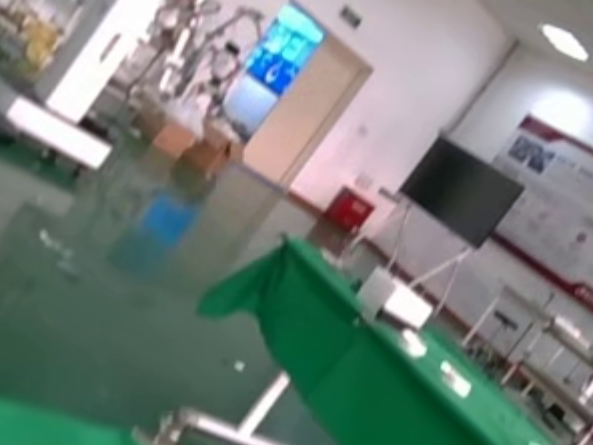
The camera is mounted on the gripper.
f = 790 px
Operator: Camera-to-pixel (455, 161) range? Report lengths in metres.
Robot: 6.71m
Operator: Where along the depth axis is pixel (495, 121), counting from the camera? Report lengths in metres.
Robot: 7.11m
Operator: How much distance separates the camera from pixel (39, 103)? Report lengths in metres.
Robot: 4.08m
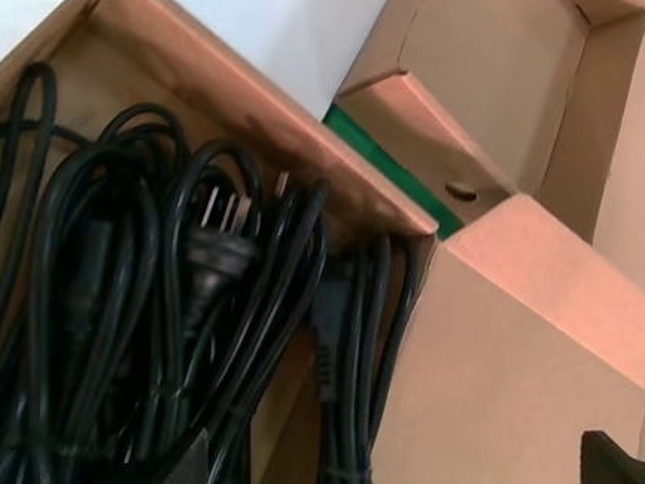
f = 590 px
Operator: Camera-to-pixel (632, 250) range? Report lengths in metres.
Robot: 0.39m
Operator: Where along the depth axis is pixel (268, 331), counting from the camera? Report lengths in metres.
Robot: 0.24m
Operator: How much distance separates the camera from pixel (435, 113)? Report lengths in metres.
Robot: 0.28m
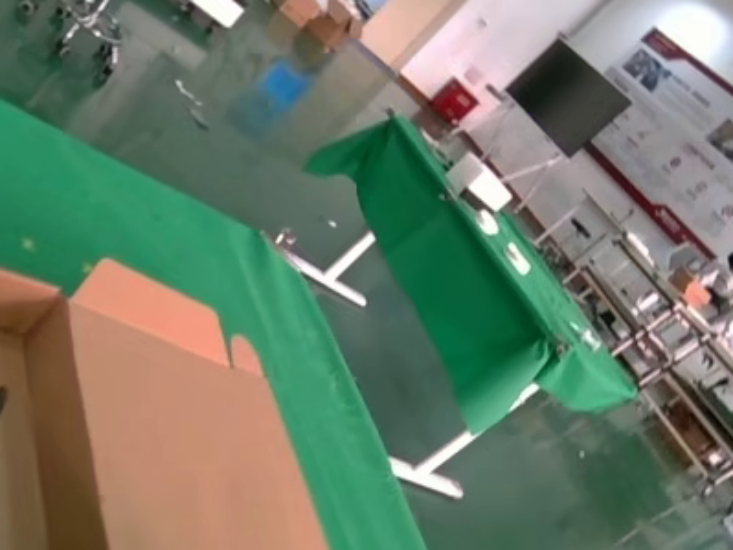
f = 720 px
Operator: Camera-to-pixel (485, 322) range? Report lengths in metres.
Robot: 1.96m
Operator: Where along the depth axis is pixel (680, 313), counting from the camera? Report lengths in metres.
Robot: 5.14m
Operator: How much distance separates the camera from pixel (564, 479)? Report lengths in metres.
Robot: 3.20m
